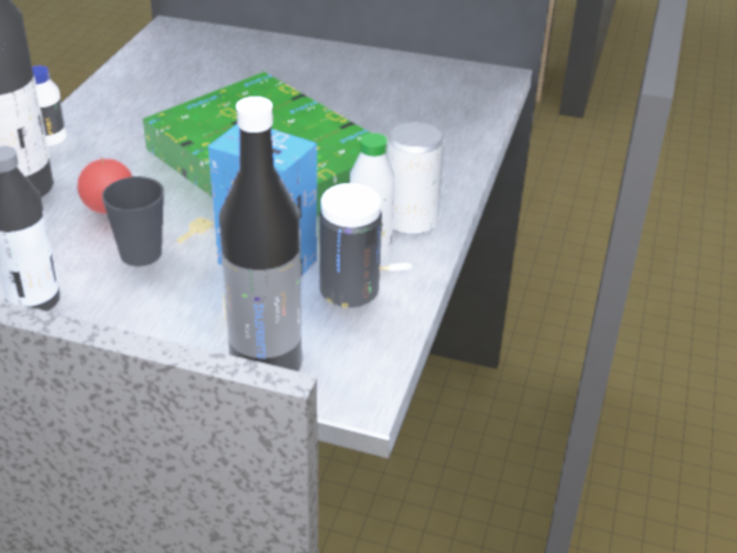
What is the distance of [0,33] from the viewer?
3.765 ft

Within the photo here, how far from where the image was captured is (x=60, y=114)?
138.6 cm

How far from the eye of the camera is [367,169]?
114.1cm

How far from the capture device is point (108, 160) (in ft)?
4.11

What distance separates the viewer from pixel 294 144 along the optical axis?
1.10 m

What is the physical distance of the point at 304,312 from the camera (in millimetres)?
1136

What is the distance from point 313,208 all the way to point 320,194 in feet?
0.36

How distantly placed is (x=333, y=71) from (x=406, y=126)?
0.41 metres

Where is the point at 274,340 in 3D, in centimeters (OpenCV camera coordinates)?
(-9.2, 6.2, 100.7)

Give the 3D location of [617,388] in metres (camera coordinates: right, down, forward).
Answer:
(0.460, 0.208, 1.955)

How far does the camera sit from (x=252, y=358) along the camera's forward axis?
1.02m

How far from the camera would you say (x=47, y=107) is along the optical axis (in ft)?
4.47

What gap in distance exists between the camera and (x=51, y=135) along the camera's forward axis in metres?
1.39

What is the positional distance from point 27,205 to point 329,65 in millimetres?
676

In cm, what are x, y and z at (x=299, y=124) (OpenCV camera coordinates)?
(-9.1, -20.1, 135.8)

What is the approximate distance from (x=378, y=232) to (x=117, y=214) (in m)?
0.29
